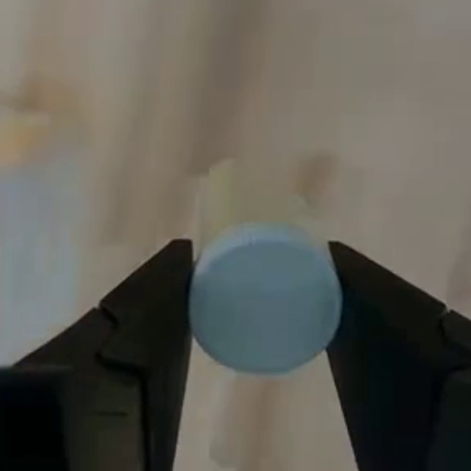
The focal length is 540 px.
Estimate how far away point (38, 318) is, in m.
0.311
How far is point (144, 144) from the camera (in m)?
0.263
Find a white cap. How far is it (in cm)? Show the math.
Location: (265, 287)
Edges: (190, 298), (341, 298)
Span in pixels = 341 − 190 = 151 px
True span ≈ 2.4 cm
Distance from the camera = focal length × true span / span in pixels = 540 × 2.4 / 151 = 8.6 cm
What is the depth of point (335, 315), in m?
0.085
